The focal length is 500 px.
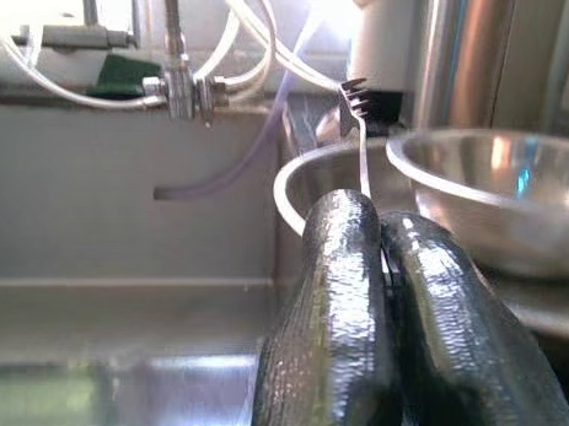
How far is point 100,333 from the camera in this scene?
0.541 meters

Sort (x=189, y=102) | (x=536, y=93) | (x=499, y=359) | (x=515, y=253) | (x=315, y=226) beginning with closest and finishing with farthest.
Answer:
(x=499, y=359), (x=315, y=226), (x=515, y=253), (x=536, y=93), (x=189, y=102)

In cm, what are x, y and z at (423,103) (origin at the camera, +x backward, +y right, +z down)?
(-37.6, 10.9, -8.4)

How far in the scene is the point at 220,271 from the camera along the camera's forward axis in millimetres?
625

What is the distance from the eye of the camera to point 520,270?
7.79 inches

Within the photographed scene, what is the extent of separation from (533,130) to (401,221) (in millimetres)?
322

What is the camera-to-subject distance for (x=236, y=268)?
0.622 m

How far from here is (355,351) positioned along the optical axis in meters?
0.057

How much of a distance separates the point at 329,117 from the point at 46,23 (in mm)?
321

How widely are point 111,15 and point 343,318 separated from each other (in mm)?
553

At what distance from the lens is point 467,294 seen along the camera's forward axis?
6.6 cm

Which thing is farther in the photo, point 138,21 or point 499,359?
point 138,21

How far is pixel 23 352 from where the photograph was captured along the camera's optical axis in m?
0.512

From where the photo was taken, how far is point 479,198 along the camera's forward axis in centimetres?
18.3

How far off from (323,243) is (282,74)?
0.498m

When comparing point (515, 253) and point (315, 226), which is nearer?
point (315, 226)

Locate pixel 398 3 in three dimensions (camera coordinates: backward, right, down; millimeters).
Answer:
(-427, 102, -185)

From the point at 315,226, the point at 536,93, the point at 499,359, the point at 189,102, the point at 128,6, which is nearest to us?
the point at 499,359

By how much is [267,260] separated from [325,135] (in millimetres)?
260

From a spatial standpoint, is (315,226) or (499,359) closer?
(499,359)

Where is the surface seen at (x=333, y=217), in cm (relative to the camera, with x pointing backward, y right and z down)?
(-8.2, 0.8, 0.1)

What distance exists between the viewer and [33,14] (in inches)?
20.50

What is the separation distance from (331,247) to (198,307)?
1.739 feet
